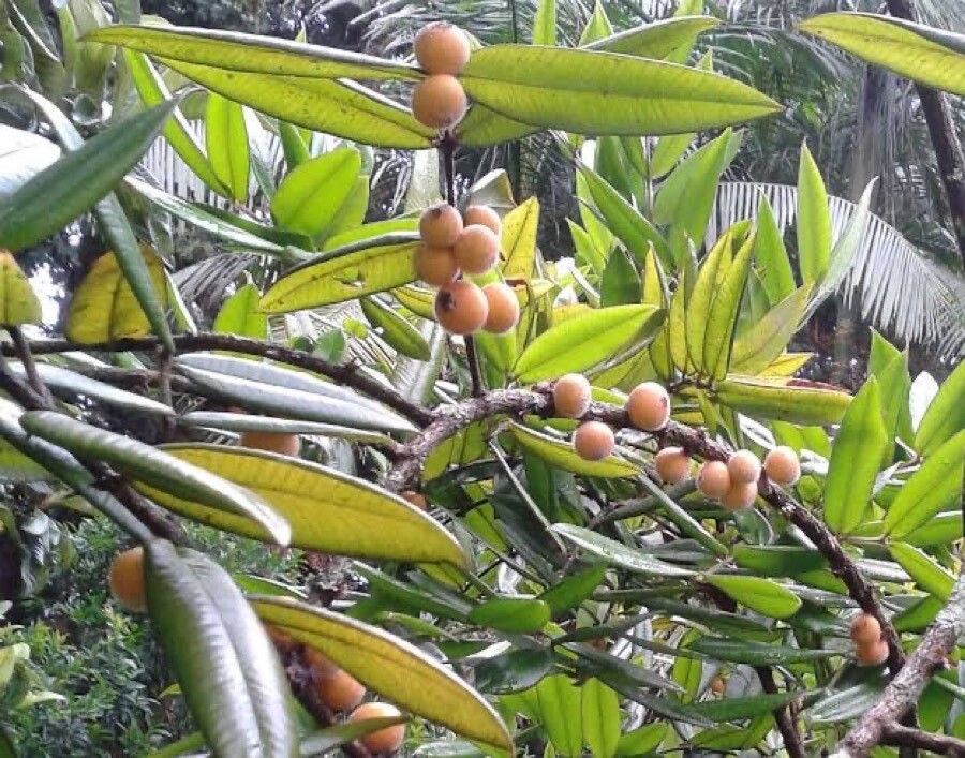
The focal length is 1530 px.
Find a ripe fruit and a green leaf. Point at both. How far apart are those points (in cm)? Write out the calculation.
Ripe fruit: pixel (129, 579), depth ≈ 51.1 cm
Green leaf: pixel (251, 51), depth ≈ 56.3 cm
Offset in the image plane ≈ 19.0 cm
Depth offset = 56.3 − 51.1 = 5.2 cm
Total distance = √(offset in the image plane² + depth offset²) = √(19.0² + 5.2²) = 19.7 cm
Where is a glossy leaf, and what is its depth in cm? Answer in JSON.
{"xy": [605, 92], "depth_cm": 60.6}
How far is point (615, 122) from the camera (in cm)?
61.5
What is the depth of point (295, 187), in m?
0.801
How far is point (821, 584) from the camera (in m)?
0.774
